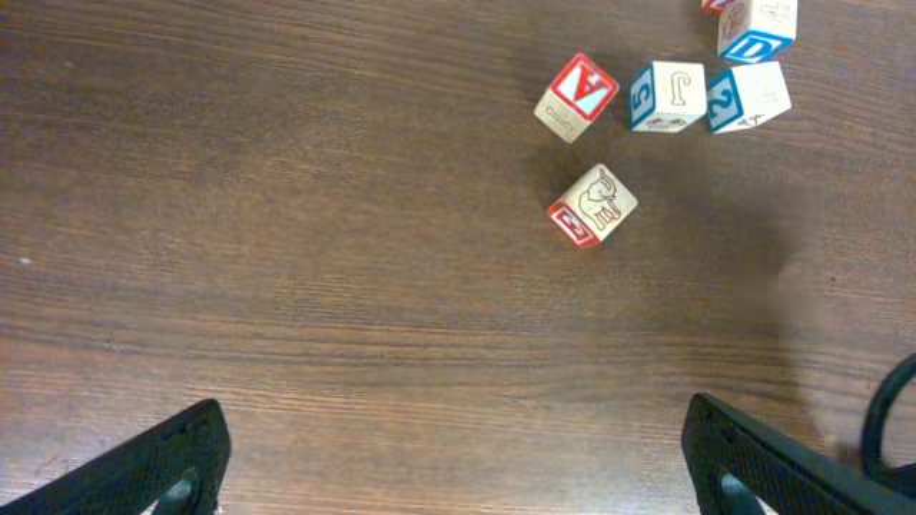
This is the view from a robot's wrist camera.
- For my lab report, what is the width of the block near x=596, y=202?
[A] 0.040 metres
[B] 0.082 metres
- A
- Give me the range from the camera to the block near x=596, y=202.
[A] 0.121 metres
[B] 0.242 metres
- B
